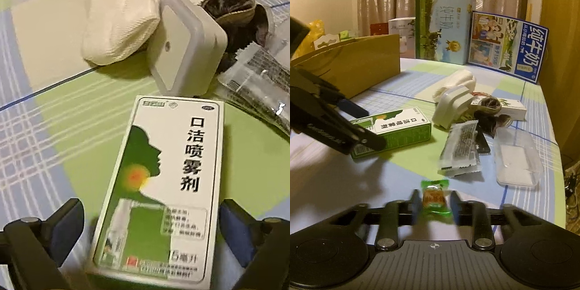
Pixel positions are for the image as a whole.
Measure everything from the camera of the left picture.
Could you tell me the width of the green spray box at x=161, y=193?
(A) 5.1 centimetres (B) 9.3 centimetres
(A)

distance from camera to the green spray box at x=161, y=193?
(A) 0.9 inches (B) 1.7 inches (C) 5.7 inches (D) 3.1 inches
(C)

